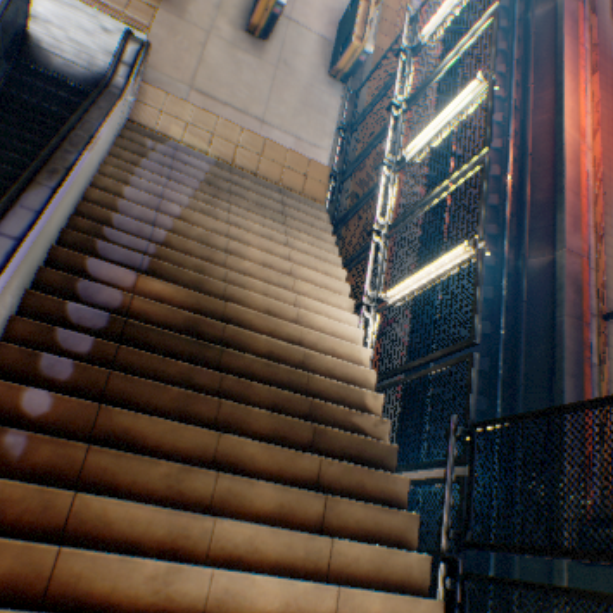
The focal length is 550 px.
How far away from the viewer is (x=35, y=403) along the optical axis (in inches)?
176

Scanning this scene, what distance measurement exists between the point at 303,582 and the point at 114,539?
55.6 inches

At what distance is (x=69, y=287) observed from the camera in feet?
19.2

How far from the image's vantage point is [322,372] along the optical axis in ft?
21.9

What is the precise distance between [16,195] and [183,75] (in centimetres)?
681

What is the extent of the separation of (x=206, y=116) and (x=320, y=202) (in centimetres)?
276

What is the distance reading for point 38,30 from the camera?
33.7 ft

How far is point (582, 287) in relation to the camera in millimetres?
14287

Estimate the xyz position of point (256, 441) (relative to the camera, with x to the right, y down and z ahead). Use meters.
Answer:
(-0.44, 1.25, 5.06)

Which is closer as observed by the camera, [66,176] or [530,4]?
[66,176]

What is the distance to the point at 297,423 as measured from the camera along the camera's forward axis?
5572 millimetres

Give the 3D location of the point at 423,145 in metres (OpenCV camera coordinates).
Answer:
(1.83, -2.45, 8.51)

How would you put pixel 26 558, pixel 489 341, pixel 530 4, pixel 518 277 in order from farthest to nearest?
1. pixel 530 4
2. pixel 518 277
3. pixel 489 341
4. pixel 26 558

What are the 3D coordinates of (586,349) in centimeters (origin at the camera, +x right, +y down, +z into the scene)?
(716, 112, 1360)

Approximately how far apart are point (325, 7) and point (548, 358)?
10157 millimetres

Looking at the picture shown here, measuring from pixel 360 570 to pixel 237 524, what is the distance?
1.16m

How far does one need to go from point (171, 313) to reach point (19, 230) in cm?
169

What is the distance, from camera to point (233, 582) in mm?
3926

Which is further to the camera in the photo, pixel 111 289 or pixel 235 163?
pixel 235 163

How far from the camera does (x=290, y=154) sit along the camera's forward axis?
460 inches

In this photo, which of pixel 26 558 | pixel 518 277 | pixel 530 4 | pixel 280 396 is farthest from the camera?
pixel 530 4

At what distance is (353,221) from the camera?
11.8m

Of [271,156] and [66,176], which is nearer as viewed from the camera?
[66,176]
